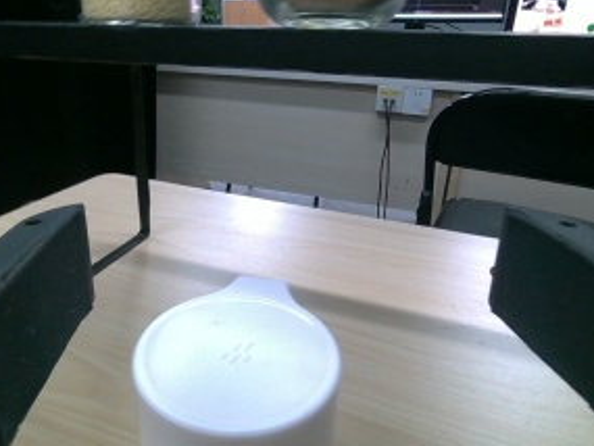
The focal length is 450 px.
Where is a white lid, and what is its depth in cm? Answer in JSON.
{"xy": [238, 365], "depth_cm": 12.5}
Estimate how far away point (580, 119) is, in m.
0.728
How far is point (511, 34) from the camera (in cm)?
14.2
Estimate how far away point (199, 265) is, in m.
0.434
